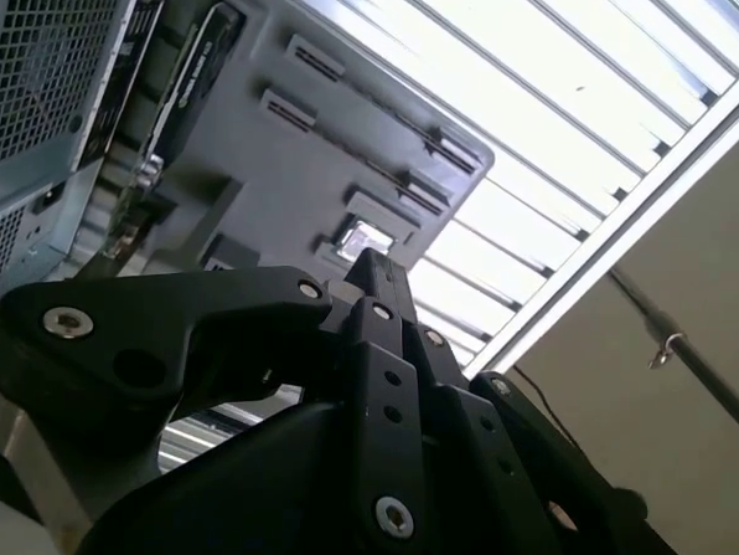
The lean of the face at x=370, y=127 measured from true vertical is 88 degrees.
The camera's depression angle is 60 degrees.
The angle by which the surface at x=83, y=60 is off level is 90 degrees.
